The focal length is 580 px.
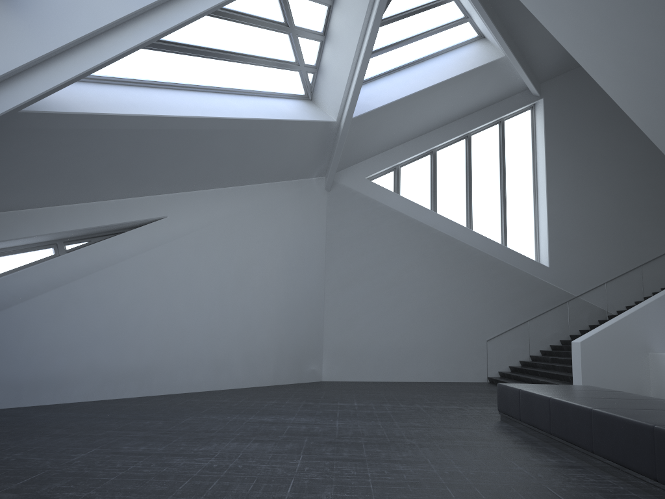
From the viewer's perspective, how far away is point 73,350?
999cm

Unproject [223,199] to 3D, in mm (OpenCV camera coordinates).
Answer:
(-2567, -1188, 13592)

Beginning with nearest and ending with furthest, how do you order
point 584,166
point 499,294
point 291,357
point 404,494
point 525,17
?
point 404,494
point 291,357
point 525,17
point 499,294
point 584,166

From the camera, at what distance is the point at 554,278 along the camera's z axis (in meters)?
18.9

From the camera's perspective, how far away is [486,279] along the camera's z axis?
59.9 ft

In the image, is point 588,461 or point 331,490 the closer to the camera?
point 331,490

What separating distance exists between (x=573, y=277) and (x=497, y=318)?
3209 mm

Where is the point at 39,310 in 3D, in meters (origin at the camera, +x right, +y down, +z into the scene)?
(-4.84, 1.02, 9.53)

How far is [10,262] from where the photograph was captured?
9.93m

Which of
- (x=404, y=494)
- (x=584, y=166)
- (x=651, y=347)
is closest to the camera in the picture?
(x=404, y=494)

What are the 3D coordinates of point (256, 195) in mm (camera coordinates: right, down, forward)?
(-1925, -1352, 14530)

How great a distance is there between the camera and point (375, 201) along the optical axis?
57.8ft

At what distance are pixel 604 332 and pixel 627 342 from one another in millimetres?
619

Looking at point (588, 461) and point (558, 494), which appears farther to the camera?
point (588, 461)

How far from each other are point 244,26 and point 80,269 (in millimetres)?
6024

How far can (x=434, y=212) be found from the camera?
59.4 ft

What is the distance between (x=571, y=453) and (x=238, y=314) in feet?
28.8

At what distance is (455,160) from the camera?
19265mm

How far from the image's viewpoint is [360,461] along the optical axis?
571cm

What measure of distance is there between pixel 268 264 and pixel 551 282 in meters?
9.77

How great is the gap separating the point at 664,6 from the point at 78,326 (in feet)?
36.0

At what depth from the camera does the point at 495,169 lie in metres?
19.6

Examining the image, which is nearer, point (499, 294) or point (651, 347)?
point (651, 347)
